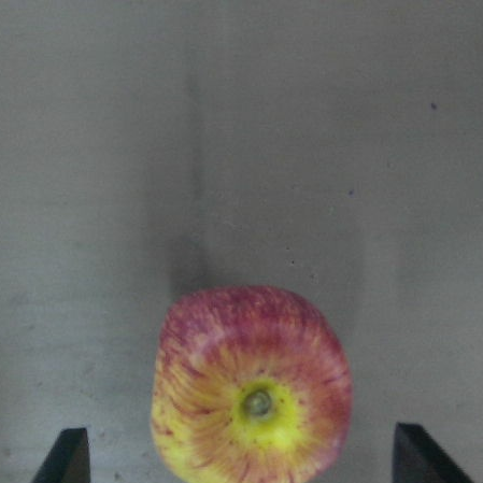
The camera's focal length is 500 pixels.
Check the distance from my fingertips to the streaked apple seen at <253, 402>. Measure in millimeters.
around 19 mm
